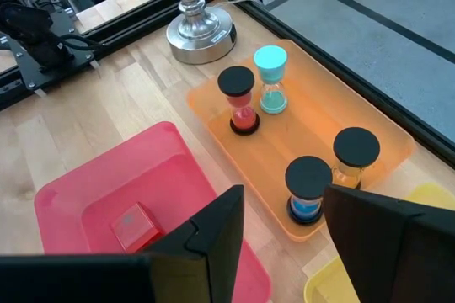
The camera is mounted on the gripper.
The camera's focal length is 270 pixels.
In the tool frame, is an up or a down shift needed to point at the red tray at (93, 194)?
down
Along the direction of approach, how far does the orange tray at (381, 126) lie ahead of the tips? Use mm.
296 millimeters
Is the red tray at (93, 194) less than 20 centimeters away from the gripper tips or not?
no
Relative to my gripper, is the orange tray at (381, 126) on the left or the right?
right
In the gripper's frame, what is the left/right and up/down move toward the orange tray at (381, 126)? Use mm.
right: 164 millimeters, down: 51 millimeters
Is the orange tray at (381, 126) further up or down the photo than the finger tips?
up
